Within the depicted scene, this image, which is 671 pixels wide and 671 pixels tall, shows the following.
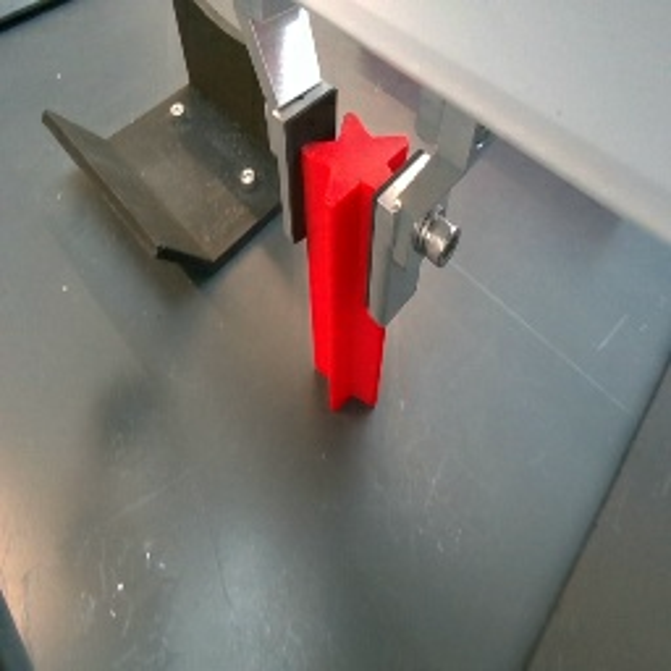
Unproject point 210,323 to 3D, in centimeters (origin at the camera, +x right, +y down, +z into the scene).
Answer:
(-6.4, -0.5, 22.3)

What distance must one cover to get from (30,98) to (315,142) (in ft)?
0.95

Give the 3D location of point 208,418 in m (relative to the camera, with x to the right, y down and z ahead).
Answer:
(-0.058, 0.030, 0.200)

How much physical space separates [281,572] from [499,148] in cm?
25.0

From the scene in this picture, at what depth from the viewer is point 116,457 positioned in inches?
7.53

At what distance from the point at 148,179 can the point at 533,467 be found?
0.25 metres

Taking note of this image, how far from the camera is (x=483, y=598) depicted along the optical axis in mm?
168

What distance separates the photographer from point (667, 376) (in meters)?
0.20

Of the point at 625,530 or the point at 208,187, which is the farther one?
the point at 208,187

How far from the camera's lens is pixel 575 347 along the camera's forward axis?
0.715 feet

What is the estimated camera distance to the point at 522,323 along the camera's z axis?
22.4 cm

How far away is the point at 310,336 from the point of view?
0.720 ft

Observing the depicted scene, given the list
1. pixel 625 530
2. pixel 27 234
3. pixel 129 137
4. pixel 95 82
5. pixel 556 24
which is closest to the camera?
pixel 556 24

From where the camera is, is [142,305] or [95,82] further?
[95,82]

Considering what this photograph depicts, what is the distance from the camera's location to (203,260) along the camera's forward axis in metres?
0.23

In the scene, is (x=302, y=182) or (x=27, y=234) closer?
(x=302, y=182)

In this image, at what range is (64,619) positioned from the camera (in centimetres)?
16.3

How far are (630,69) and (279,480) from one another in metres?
0.17

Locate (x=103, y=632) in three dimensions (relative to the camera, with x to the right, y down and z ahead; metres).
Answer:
(-0.089, 0.089, 0.161)

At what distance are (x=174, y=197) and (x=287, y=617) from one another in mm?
191

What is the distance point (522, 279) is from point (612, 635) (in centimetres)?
14.1

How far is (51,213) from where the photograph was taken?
0.839 feet

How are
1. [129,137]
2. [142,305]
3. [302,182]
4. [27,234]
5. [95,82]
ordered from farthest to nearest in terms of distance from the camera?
1. [95,82]
2. [129,137]
3. [27,234]
4. [142,305]
5. [302,182]
